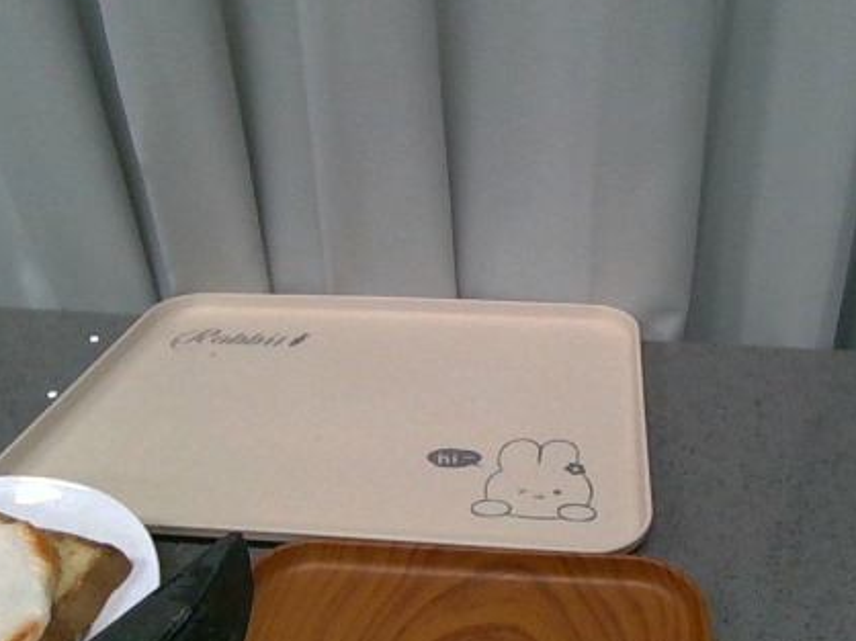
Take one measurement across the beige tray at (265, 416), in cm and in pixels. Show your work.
Real size: about 38.3 cm
Edge pixels: (52, 406), (644, 431)
Apparent size = sqrt((644 - 52)^2 + (431 - 406)^2) = 593 px
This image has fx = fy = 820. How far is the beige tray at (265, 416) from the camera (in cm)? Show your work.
Depth = focal length * real size / apparent size = 820 * 38.3 / 593 = 53.0 cm
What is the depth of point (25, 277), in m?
0.658
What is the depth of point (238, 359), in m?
0.595
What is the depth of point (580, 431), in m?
0.516
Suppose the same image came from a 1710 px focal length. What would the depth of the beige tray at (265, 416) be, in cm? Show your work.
Depth = focal length * real size / apparent size = 1710 * 38.3 / 593 = 110.4 cm
